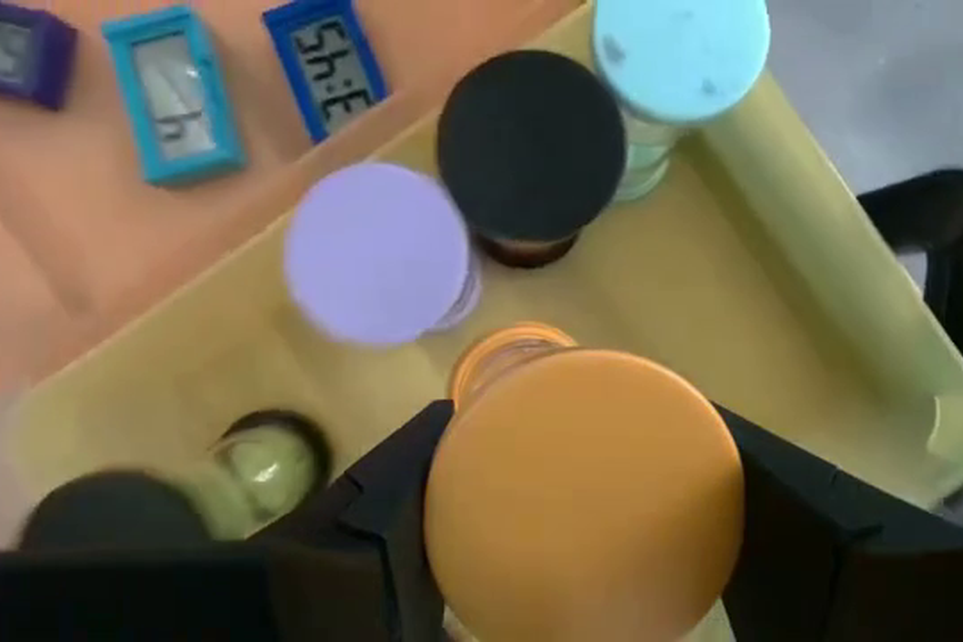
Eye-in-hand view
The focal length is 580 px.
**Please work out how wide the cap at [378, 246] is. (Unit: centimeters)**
Approximately 4.4 centimeters

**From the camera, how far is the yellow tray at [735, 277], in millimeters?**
Approximately 239 millimeters

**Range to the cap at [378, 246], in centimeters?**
Approximately 13.6 centimeters

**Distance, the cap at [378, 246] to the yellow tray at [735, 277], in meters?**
Approximately 0.159 meters

